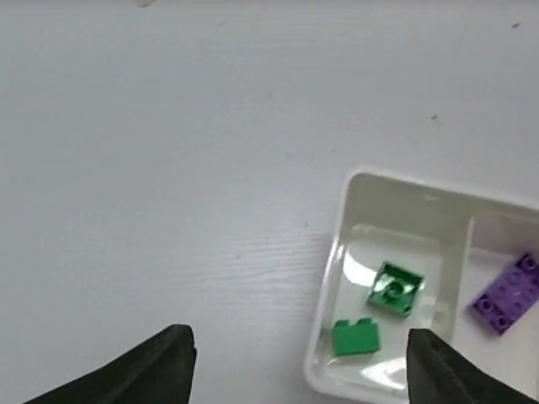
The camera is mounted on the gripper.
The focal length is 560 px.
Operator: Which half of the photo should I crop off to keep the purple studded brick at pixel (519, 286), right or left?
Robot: left
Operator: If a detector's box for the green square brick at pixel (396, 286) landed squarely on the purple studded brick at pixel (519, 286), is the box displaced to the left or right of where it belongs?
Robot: right
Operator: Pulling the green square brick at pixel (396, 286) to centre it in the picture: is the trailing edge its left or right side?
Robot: right
